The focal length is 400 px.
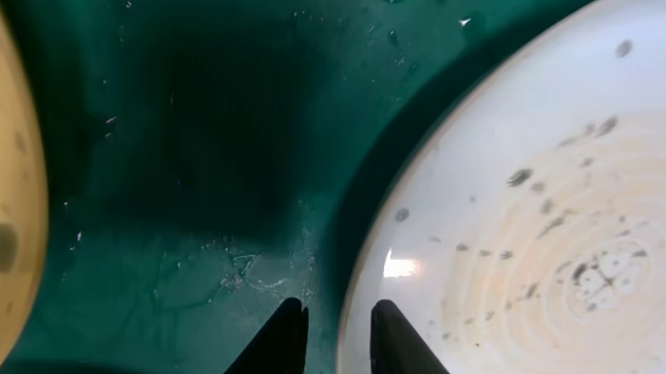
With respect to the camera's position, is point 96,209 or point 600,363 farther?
point 600,363

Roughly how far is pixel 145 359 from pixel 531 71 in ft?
0.432

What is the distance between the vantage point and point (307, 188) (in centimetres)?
10.5

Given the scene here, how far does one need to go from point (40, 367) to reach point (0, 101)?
0.075 meters

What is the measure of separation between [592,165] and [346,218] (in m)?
0.072

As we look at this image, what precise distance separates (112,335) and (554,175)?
131 mm

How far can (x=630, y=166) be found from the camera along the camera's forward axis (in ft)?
0.374

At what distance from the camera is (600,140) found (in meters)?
0.109

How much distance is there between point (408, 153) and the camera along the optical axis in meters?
0.105

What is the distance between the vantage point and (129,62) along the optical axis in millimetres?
87

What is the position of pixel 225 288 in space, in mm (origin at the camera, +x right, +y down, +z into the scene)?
(-30, 28, 112)

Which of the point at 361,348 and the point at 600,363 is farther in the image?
the point at 600,363

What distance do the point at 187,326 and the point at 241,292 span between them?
0.062ft

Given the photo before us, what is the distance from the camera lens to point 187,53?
8.9 cm

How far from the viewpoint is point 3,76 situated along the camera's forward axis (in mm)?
80

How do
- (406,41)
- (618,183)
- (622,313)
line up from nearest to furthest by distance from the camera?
(406,41) < (618,183) < (622,313)

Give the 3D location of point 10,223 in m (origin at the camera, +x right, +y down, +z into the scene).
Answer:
(-0.074, 0.008, 0.092)

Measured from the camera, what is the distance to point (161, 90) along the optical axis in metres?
0.091

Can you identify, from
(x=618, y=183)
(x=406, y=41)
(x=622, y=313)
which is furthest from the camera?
(x=622, y=313)

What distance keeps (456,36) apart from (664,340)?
140 mm

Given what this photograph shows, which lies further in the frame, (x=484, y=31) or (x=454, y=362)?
(x=454, y=362)

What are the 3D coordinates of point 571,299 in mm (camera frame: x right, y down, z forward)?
(79, 37, 130)

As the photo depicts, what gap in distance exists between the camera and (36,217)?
91 millimetres
